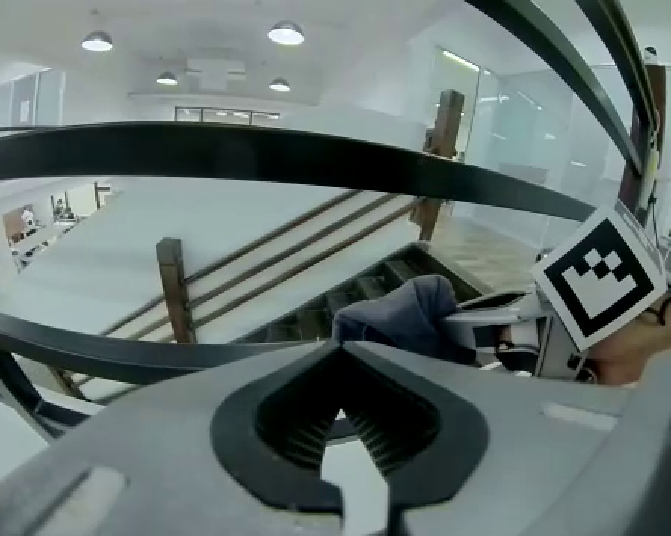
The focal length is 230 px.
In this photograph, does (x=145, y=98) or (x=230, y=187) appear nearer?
(x=230, y=187)

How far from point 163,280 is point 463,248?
7.995 feet

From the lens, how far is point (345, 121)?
1360 mm

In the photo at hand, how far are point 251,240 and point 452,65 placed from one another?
11.127 feet

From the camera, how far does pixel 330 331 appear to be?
1675 mm

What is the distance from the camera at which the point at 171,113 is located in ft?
16.402

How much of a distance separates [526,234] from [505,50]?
285.1cm

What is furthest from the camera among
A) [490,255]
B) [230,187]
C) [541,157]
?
[541,157]

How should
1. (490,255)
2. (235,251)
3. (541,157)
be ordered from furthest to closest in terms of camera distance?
(541,157), (490,255), (235,251)

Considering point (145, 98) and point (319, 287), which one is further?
point (145, 98)

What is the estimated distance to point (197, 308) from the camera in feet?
5.813

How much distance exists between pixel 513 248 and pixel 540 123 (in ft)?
5.831

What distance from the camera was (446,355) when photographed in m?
0.220

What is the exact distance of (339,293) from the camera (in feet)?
6.112

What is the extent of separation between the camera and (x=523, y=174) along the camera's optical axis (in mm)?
2412

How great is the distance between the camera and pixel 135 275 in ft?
4.919

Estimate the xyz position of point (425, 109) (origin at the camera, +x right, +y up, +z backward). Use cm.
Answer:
(112.3, 192.5, -229.9)

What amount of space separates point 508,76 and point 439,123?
2.527 meters

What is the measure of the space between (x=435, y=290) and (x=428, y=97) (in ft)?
10.140

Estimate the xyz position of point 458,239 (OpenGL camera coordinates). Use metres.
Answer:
(1.239, 0.263, -2.134)

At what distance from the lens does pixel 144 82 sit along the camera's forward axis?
150.39 inches

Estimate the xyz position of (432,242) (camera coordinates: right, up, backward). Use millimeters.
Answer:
(854, 210, -1912)

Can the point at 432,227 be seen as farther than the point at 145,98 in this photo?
No
